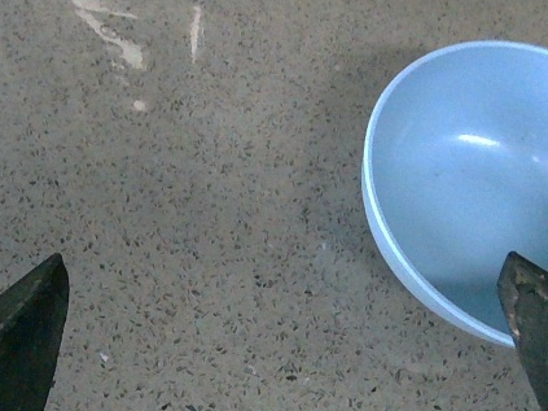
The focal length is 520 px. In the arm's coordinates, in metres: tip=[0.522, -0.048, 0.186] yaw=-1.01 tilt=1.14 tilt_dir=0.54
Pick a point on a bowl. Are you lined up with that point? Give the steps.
Bowl: at (505, 148)
Where the gripper would land if lowered vertically: (234, 401)
Error right in the picture ≈ 0.131 m
Error up in the picture ≈ 0.111 m
Picture right, in the arm's axes = (cos(yaw), sin(yaw)) = (cos(-1.01), sin(-1.01)) = (0.532, -0.847)
Picture up, in the arm's axes = (-sin(yaw), cos(yaw)) = (0.847, 0.532)
Move = error right × picture right + error up × picture up = 0.131 × (0.532, -0.847) + 0.111 × (0.847, 0.532) = (0.164, -0.052) m
Goal = tip + move = (0.522, -0.048) + (0.164, -0.052) = (0.686, -0.100) m
Length of the move = √(0.164² + (-0.052)²) = 0.172 m
Lined up (within 0.02 m)? 0.172 ≥ 0.02, so no
